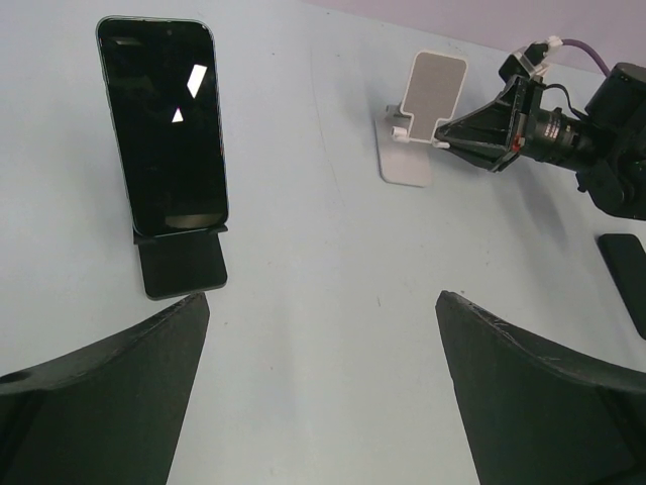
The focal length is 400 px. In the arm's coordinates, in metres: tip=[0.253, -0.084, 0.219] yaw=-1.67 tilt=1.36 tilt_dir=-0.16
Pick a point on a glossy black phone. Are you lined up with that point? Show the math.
Glossy black phone: at (157, 61)
Where the gripper would land if lowered vertically: (252, 377)
Offset right in the picture ≈ -0.094 m
Offset up in the picture ≈ 0.169 m
Picture right, in the arm's axes = (cos(yaw), sin(yaw)) = (cos(-1.67), sin(-1.67)) = (-0.099, -0.995)
Picture up, in the arm's axes = (-sin(yaw), cos(yaw)) = (0.995, -0.099)
Move = offset right * picture right + offset up * picture up = -0.094 * (-0.099, -0.995) + 0.169 * (0.995, -0.099) = (0.177, 0.077) m
Goal = tip + move = (0.253, -0.084) + (0.177, 0.077) = (0.430, -0.007) m
Distance to move = sqrt(0.177^2 + 0.077^2) = 0.193 m
Lined up (within 0.02 m)? 0.193 >= 0.02, so no
